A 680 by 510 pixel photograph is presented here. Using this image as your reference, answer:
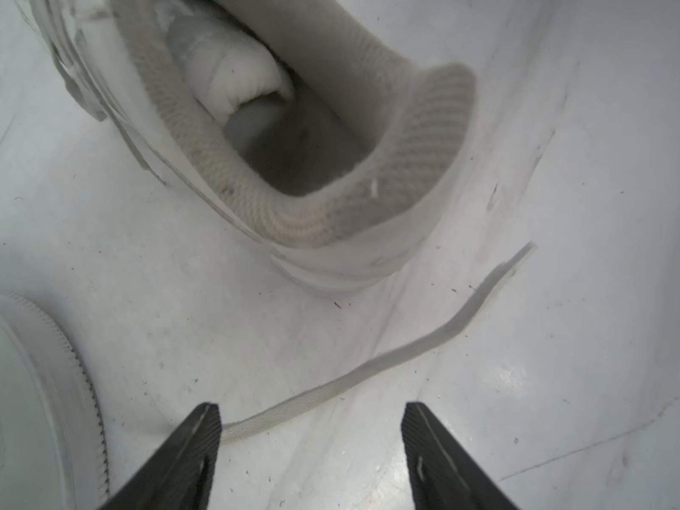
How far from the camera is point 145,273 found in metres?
0.17

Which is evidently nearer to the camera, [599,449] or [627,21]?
[599,449]

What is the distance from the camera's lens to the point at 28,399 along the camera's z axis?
12.3 cm

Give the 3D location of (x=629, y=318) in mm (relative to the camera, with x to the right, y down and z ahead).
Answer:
(152, 32, 169)

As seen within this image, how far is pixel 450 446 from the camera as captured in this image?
2.98 inches

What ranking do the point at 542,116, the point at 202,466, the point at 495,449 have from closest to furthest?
the point at 202,466 → the point at 495,449 → the point at 542,116

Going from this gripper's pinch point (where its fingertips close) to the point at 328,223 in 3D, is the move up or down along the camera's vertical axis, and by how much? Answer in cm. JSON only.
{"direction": "up", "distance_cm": 5.7}

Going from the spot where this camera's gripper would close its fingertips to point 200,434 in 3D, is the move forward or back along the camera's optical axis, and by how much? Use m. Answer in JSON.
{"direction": "back", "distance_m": 0.018}

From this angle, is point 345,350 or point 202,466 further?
point 345,350

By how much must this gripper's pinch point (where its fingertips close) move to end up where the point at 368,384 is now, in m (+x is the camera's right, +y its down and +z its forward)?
(0.025, 0.017, 0.066)

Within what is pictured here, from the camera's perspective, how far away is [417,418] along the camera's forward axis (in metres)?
0.09

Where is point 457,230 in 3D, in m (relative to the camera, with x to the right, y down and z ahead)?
(0.067, -0.013, 0.173)

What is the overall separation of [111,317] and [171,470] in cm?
14.4

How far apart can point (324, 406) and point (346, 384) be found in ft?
0.06

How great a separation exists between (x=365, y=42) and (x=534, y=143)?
139mm

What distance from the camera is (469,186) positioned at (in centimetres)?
17.6

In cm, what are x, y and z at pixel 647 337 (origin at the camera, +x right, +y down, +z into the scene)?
(16.0, 4.0, 16.8)

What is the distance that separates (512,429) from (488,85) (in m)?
0.18

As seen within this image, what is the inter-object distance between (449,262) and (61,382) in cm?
22.4

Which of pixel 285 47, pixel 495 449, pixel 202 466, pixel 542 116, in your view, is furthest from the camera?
pixel 542 116

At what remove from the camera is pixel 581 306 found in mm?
169

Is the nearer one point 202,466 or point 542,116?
point 202,466

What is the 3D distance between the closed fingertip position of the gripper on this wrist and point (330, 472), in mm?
84

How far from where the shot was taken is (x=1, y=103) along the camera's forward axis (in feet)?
0.58

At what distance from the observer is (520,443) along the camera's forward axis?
16.0cm

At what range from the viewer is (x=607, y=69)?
7.36 inches

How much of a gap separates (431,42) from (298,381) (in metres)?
0.21
